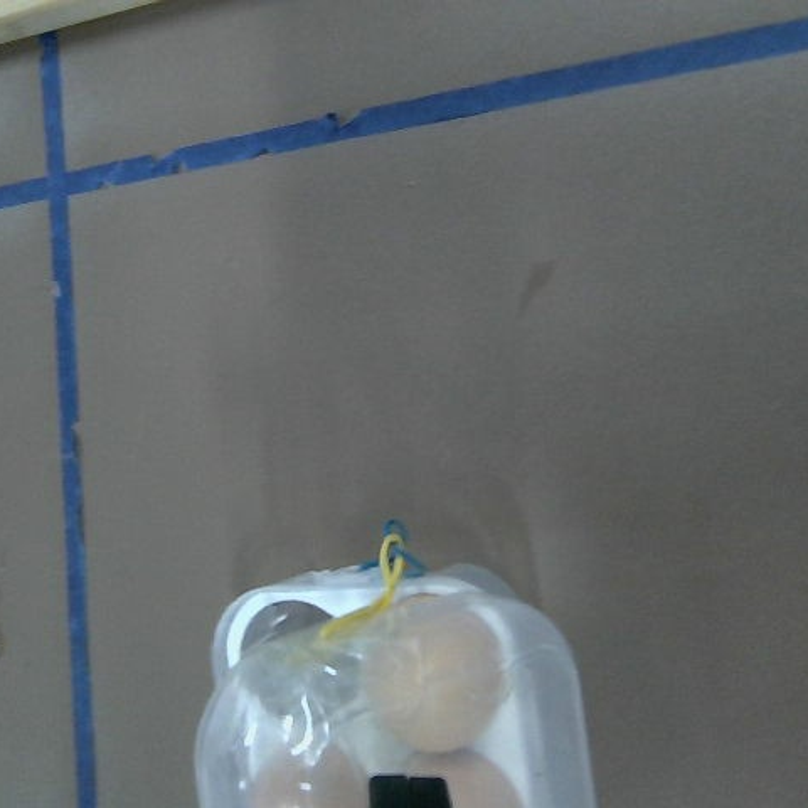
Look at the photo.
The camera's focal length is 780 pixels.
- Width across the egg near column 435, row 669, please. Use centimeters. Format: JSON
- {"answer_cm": 3.8}
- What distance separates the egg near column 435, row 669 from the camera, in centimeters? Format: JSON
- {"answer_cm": 22.3}
